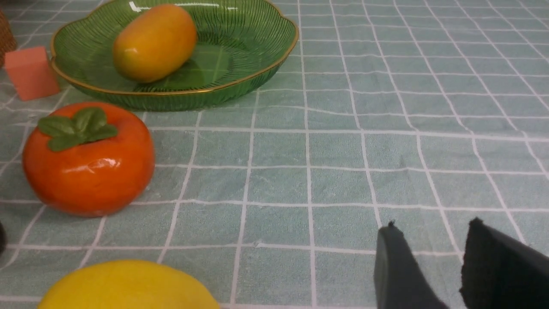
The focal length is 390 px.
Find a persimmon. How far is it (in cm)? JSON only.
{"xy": [88, 150], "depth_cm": 24.1}
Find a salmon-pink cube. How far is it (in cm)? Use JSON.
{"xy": [31, 74], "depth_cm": 37.4}
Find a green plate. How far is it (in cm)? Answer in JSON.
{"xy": [248, 35], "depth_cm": 47.6}
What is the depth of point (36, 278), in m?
0.239
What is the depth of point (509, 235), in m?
0.271
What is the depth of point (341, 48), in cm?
48.2
